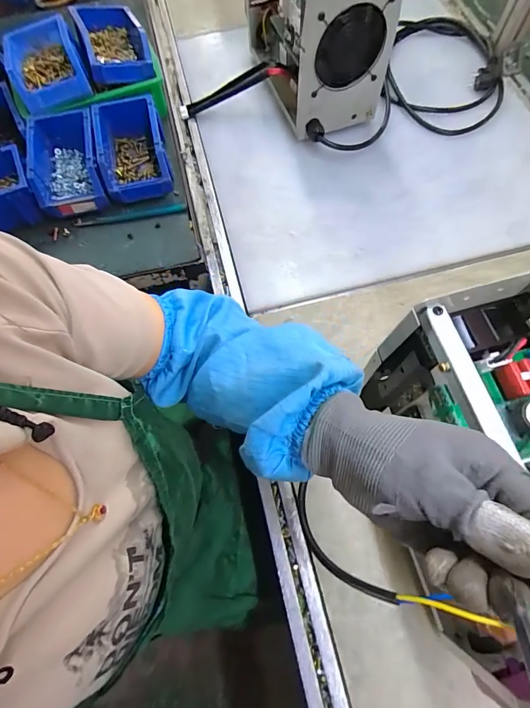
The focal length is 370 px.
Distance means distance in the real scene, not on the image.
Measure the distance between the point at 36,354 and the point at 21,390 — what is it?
21 mm

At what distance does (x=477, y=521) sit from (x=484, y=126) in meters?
0.765

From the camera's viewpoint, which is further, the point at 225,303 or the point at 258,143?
the point at 258,143

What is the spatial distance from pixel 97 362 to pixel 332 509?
1.125 feet

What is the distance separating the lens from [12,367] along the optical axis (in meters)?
0.200

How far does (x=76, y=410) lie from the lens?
23.0 centimetres

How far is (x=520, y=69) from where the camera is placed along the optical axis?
2.411ft

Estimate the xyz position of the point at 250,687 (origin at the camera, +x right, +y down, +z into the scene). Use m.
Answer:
(-0.038, 0.845, 0.942)

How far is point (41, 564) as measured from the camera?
0.201 m

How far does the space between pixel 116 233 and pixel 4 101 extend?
1.032ft

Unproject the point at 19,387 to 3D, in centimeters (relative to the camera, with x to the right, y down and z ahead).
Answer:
(-13.4, 1.8, 20.3)

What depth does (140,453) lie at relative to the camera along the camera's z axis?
0.859 ft

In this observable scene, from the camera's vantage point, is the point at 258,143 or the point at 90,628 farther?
the point at 258,143

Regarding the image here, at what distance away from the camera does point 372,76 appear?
0.605 m

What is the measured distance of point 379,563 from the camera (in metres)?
0.418

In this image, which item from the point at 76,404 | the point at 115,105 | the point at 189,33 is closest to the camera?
the point at 76,404

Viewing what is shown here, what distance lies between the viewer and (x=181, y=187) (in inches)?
24.87

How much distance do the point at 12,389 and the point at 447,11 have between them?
1092 millimetres

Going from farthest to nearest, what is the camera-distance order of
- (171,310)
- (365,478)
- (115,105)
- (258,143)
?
(258,143)
(115,105)
(171,310)
(365,478)

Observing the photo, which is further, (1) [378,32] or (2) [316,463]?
(1) [378,32]

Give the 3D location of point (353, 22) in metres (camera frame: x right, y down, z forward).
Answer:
(0.124, -0.466, 0.522)

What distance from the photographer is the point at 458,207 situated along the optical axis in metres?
0.603

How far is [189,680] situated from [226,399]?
3.524 feet
